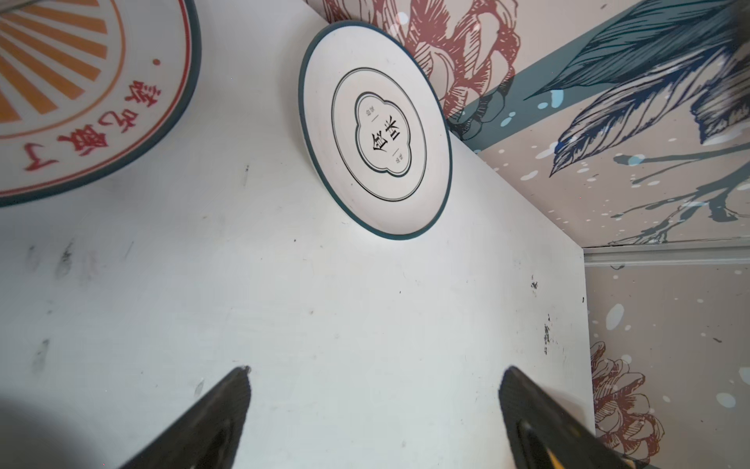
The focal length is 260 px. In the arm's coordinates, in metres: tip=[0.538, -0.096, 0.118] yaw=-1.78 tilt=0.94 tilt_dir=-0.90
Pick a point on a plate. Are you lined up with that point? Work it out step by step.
Plate: at (371, 116)
Going straight down, the gripper lands at: (268, 341)
Gap right in the picture ~ 0.079 m
Gap up in the picture ~ 0.177 m
Picture right, in the arm's axes = (cos(yaw), sin(yaw)) = (cos(-1.78), sin(-1.78)) = (-0.208, -0.978)
Picture up, in the arm's axes = (-sin(yaw), cos(yaw)) = (0.978, -0.208)
Move = gap right * picture right + gap up * picture up = 0.079 * (-0.208, -0.978) + 0.177 * (0.978, -0.208) = (0.157, -0.114) m
Goal = tip + move = (0.538, -0.096) + (0.157, -0.114) = (0.695, -0.210) m
Length of the move = sqrt(0.157**2 + (-0.114)**2) = 0.194 m
Lined up (within 0.02 m)? 0.194 >= 0.02, so no
